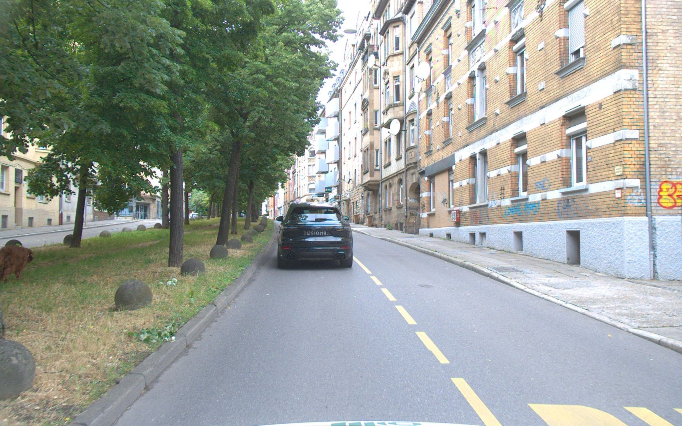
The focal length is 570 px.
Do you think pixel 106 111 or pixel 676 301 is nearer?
pixel 676 301

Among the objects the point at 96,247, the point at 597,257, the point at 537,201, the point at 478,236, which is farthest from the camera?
the point at 478,236

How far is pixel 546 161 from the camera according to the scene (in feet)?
56.2

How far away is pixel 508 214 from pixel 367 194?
32.3 meters

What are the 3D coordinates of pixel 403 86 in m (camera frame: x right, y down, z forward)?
(3.68, -7.62, 37.17)

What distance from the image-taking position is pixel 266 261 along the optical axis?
55.7 ft

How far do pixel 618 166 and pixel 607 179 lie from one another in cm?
55

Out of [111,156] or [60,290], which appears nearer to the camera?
[60,290]

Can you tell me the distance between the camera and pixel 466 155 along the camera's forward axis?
2461cm

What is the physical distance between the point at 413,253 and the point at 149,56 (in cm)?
1356

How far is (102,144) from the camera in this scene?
10.5 m

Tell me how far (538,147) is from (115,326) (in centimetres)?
1417

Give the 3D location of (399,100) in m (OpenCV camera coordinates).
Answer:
(3.70, -7.34, 40.37)

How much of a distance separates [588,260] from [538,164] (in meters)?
4.02

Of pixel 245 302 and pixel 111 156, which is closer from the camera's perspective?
pixel 245 302

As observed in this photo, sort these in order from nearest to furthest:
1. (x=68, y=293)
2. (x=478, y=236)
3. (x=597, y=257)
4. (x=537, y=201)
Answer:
(x=68, y=293) → (x=597, y=257) → (x=537, y=201) → (x=478, y=236)

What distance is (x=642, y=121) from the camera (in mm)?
13141

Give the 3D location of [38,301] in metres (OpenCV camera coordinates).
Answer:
(-4.41, 1.25, 8.22)

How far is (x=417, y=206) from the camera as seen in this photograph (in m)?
36.1

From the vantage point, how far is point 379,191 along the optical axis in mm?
46214

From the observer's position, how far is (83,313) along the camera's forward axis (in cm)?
749

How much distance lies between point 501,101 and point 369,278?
34.7 feet

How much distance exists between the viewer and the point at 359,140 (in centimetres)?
5757
